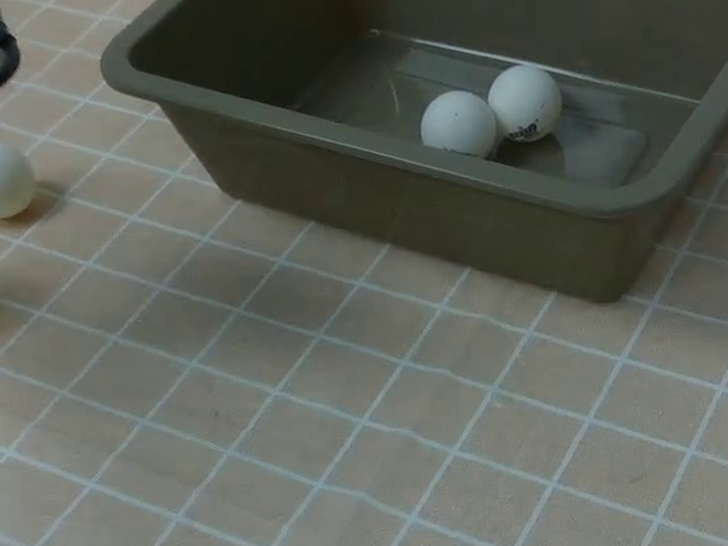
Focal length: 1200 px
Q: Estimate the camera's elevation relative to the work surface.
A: 41.2 centimeters
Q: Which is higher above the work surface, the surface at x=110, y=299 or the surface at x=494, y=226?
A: The surface at x=494, y=226
